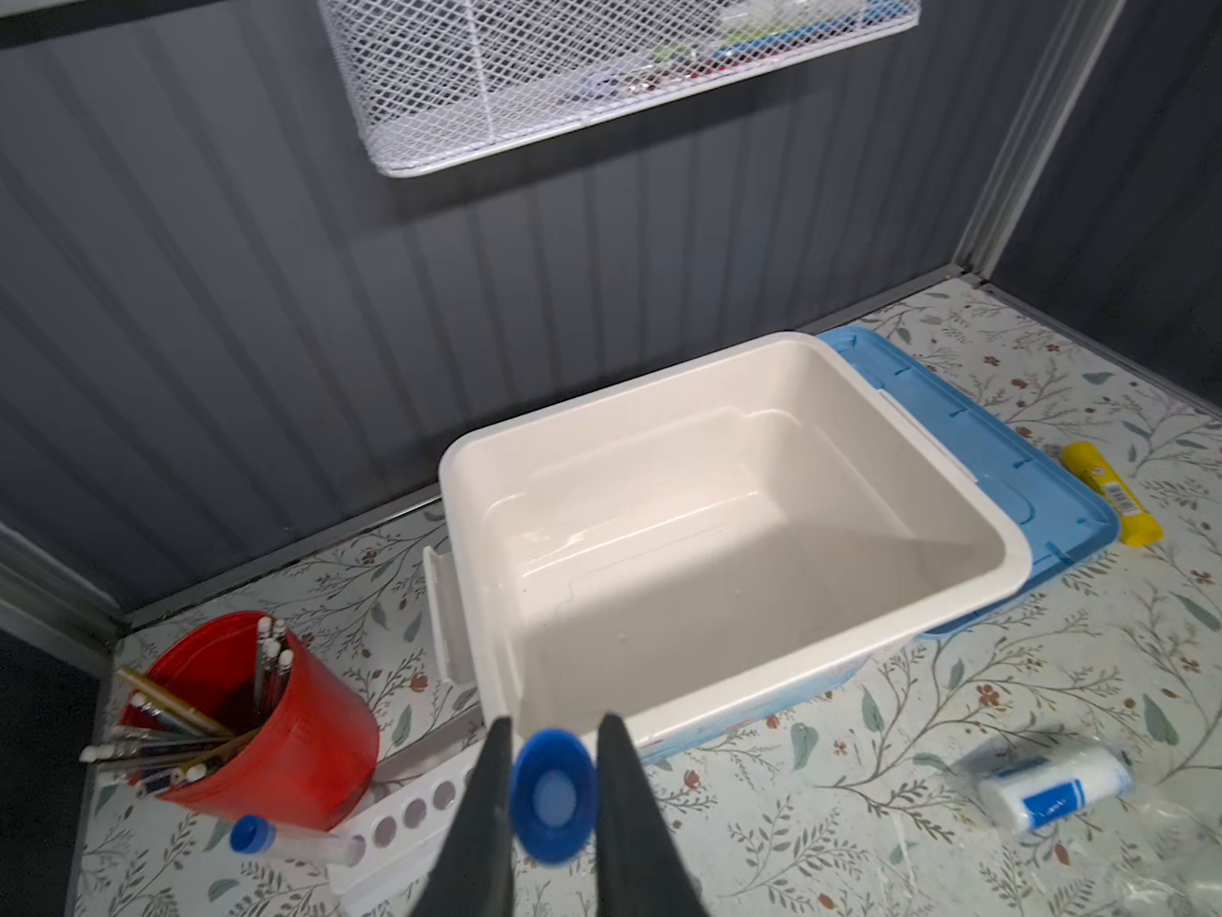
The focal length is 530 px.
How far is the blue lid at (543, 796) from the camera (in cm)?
7.2
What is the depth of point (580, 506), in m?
0.490
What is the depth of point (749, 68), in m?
0.345
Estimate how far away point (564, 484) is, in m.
0.468
